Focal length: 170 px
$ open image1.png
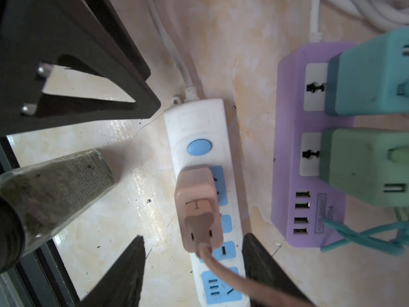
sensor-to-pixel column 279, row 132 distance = 16.2 cm
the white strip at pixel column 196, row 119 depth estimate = 13.8 cm
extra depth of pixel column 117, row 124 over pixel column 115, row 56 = 9.4 cm
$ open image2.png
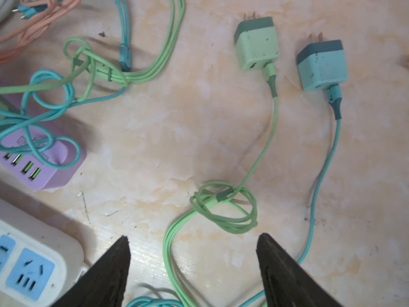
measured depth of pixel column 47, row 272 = 15.4 cm
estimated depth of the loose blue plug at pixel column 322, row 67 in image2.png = 19.7 cm
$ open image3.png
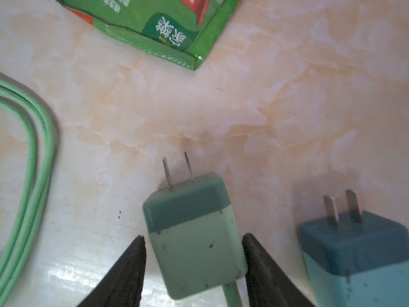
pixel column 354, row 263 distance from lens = 8.6 cm
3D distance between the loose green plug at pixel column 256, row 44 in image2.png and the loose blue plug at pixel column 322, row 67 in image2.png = 7.8 cm
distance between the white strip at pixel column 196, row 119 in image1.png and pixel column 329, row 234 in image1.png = 14.6 cm
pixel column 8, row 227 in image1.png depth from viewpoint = 7.7 cm
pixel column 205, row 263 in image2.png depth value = 19.8 cm
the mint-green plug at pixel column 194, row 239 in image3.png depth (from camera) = 8.0 cm
